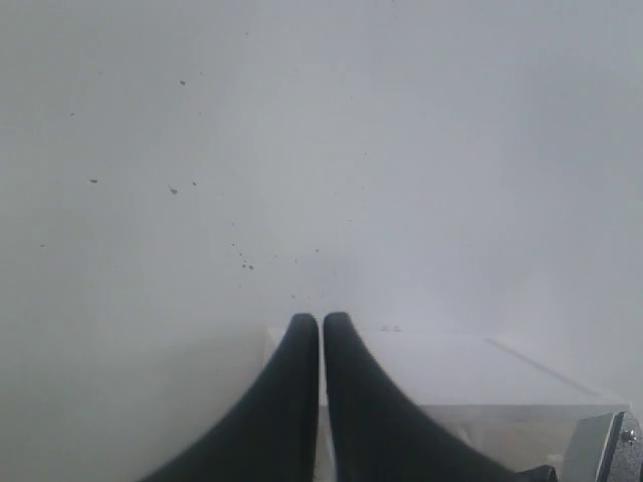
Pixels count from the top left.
Input: Depth reading at pixel 231,422 (inches)? No need to be exact. Use a full sentence.
Output: The distance between the lens and pixel 231,422 is 3 inches.
Input: In three-dimensional space, how far apart are pixel 190,157 and pixel 287,153 (inches)? No need to be exact. Use a full sentence.
Output: Pixel 190,157 and pixel 287,153 sit about 5 inches from each other.
Input: Give the depth of pixel 430,114 relative to the camera. Give it in inches. No need to be exact. Use a full sentence.
Output: Seen from the camera, pixel 430,114 lies at a depth of 25 inches.
Input: Find the depth of pixel 287,153. Give it in inches. No need to be exact. Use a full sentence.
Output: In this image, the depth of pixel 287,153 is roughly 24 inches.
Input: Kindly provide the distance between pixel 430,114 and pixel 231,422. Give it in inches. No need to be exact. Use a full sentence.
Output: The Euclidean distance from pixel 430,114 to pixel 231,422 measures 24 inches.
Input: In this picture, how far from the camera is pixel 609,274 (inches)? No need to be exact. Use a full sentence.
Output: The depth of pixel 609,274 is 28 inches.
Input: Is distance camera to pixel 575,123 smaller than 20 inches?
Output: No.
Input: Checking: how far is pixel 200,61 from my camera right now (inches)? No need to be exact. Use a full sentence.
Output: The distance from the camera to pixel 200,61 is 23 inches.
